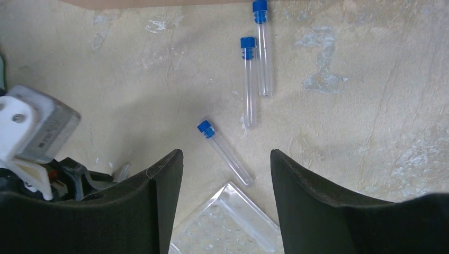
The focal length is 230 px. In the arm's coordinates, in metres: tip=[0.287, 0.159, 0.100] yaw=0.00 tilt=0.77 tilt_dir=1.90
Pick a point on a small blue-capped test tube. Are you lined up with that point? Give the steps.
Small blue-capped test tube: pixel (247, 41)
Spot straight below the gripper: (253, 130)
Error right in the image ~ -0.004 m
Error up in the image ~ 0.084 m
Image right, in the arm's axes = (cos(yaw), sin(yaw)) = (cos(0.00), sin(0.00)) = (1.000, 0.000)
Image up, in the arm's axes = (-sin(yaw), cos(yaw)) = (0.000, 1.000)
Move = error right * image right + error up * image up = -0.004 * (1.000, 0.000) + 0.084 * (0.000, 1.000) = (-0.004, 0.084) m
Goal = tip + move = (0.287, 0.159) + (-0.004, 0.084) = (0.283, 0.243) m
Distance to move = sqrt((-0.004)**2 + 0.084**2) = 0.084 m
Lined up (within 0.02 m)? 0.084 >= 0.02, so no
